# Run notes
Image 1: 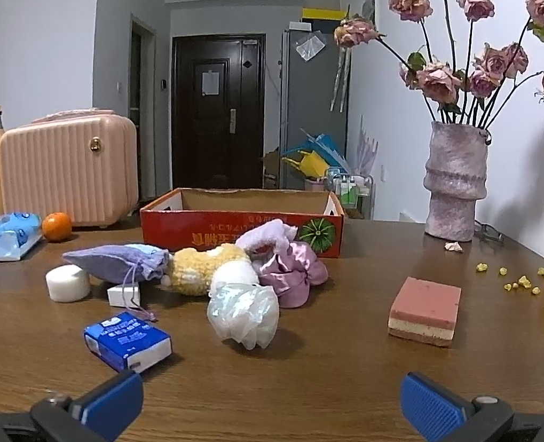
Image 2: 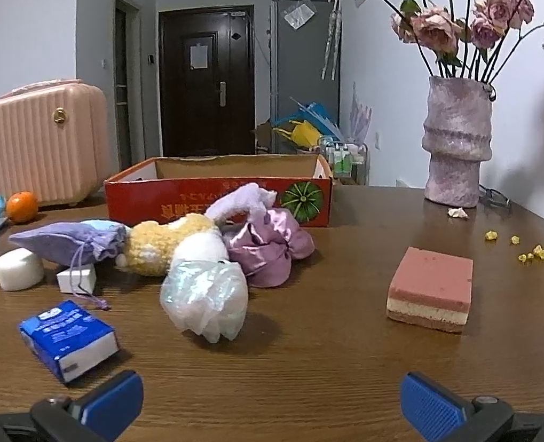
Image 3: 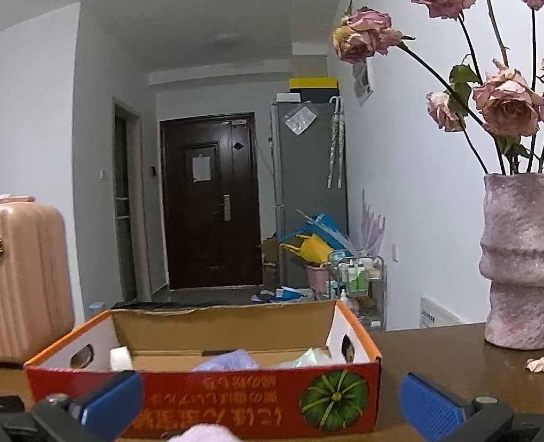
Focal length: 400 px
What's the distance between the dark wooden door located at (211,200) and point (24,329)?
172.9 in.
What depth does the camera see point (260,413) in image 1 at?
10.8 in.
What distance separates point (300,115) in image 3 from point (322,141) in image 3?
10.5 in.
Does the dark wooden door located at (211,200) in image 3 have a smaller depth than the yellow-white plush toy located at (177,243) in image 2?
No.
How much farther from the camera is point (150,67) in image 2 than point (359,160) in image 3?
72.8 in.
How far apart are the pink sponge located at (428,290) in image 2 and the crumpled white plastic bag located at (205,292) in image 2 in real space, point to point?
7.0 in.
